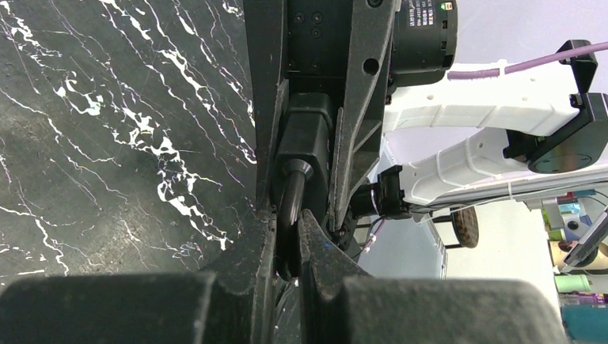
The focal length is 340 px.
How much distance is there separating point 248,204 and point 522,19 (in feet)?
1.992

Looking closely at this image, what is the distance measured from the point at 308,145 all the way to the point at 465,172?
409mm

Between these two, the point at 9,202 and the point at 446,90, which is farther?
the point at 446,90

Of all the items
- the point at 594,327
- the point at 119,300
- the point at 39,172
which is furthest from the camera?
the point at 594,327

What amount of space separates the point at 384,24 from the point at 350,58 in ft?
0.077

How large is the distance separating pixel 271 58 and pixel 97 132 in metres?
0.238

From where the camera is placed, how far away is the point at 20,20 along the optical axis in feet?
0.958

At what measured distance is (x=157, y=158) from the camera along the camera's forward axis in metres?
0.374

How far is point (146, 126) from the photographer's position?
37.0 centimetres

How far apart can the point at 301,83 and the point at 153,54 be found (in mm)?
278

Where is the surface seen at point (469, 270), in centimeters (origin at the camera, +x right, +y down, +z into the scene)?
(115.9, 69.6, 242.6)

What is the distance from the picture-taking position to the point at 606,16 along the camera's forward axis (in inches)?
23.51

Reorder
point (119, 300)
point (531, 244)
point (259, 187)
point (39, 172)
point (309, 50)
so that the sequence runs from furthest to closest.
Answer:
point (531, 244) → point (39, 172) → point (309, 50) → point (259, 187) → point (119, 300)

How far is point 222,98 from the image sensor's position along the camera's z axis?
473 mm

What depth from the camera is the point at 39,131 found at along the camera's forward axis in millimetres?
287

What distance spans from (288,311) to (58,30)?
17.17 inches

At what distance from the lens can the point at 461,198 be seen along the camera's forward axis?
88.4cm

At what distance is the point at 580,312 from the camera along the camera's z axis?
2193 mm

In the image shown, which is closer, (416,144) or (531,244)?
(416,144)

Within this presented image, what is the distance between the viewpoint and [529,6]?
2.052 feet

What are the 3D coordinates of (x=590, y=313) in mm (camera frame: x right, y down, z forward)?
(1791, 887, 2173)

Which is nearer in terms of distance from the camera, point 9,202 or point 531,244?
point 9,202

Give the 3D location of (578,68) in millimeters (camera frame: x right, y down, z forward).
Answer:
(264, -100, 334)
